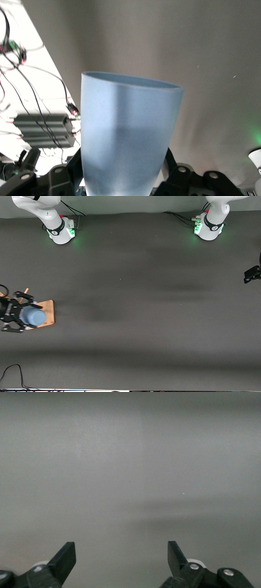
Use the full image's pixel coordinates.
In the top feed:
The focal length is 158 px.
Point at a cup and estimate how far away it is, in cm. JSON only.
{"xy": [128, 130], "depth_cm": 9.5}
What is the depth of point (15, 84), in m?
0.620
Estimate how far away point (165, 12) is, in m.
0.423
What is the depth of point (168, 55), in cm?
51.3
